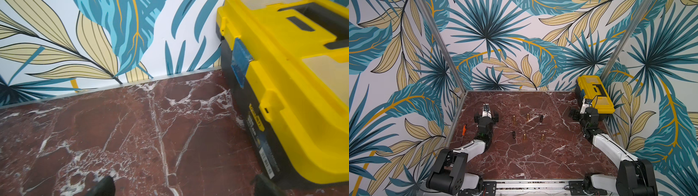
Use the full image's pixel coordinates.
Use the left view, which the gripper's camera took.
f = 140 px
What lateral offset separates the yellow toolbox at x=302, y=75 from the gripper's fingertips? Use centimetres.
right 12.1
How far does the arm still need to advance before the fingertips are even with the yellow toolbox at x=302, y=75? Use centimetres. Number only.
8.0
